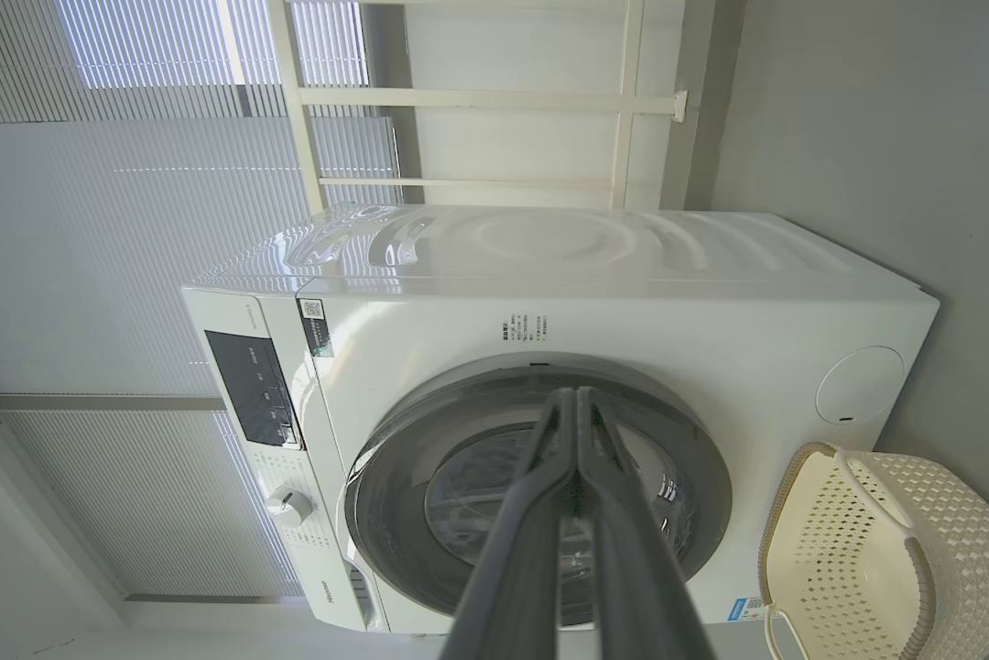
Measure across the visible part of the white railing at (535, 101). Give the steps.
True size ≈ 86.8 cm
Opposite edges: (286, 106), (686, 99)
Apparent size = √((686 − 286)² + (106 − 99)²) = 400 px
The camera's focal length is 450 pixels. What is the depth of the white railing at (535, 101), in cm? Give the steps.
Depth = focal length × true size / apparent size = 450 × 86.8 / 400 = 97.7 cm
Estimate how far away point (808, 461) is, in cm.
51.0
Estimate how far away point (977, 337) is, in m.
0.425
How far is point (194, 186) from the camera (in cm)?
109.8
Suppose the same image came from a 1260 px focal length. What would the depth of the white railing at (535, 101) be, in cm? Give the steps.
Depth = focal length × true size / apparent size = 1260 × 86.8 / 400 = 273.4 cm
